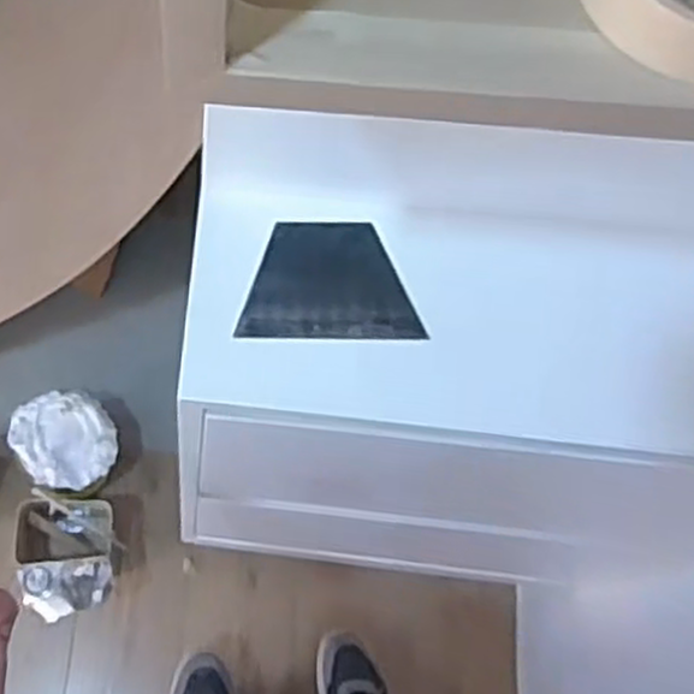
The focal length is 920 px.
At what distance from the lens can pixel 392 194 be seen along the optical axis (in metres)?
0.780

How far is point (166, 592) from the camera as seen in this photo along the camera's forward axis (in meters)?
1.726

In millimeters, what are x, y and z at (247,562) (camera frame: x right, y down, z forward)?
(-196, 395, 1738)

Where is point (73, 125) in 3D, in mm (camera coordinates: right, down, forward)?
(-458, -373, 1469)

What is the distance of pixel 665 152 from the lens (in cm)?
84.1

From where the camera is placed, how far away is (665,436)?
847 mm

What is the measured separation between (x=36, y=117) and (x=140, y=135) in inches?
8.87

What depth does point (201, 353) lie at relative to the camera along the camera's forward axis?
0.704 meters

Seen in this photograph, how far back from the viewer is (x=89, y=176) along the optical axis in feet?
4.680

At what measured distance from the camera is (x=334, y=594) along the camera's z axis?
1787mm

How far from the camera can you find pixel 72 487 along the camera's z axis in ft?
5.120

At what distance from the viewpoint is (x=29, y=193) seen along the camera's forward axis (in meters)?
1.462

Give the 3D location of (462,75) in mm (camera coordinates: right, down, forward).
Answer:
(39, -98, 339)
